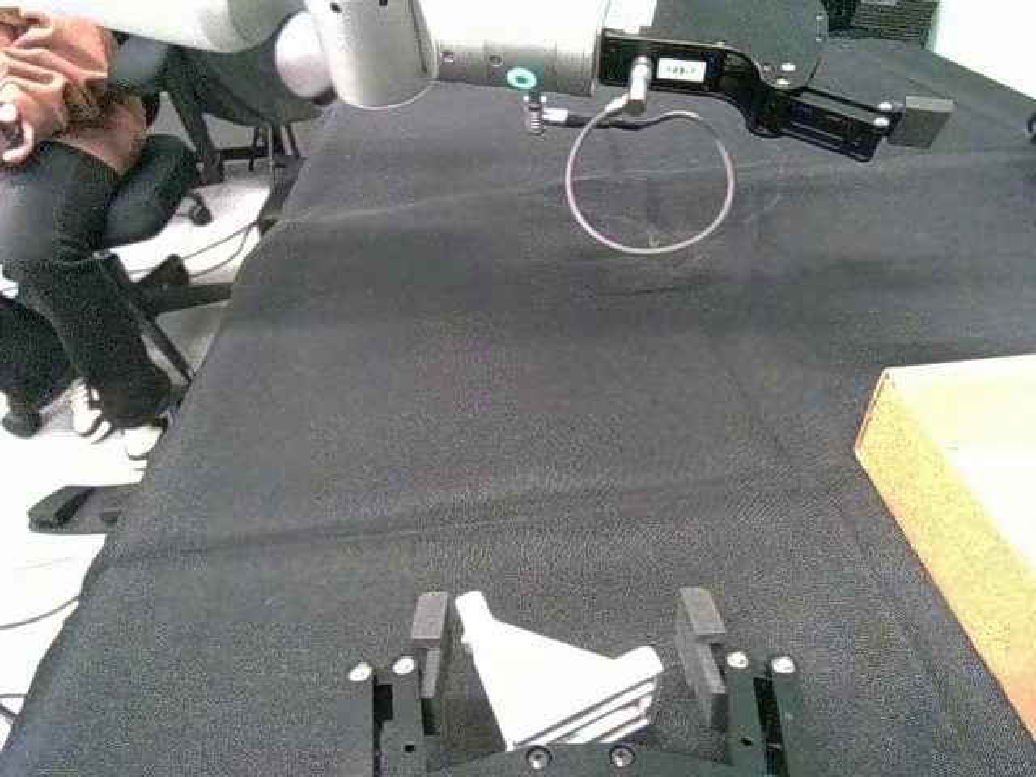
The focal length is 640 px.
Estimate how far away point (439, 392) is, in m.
0.29
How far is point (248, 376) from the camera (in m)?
0.30
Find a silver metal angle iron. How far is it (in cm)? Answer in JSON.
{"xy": [559, 682], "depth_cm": 15.8}
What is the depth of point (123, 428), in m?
1.27
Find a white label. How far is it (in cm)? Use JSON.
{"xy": [683, 73], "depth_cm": 28.7}
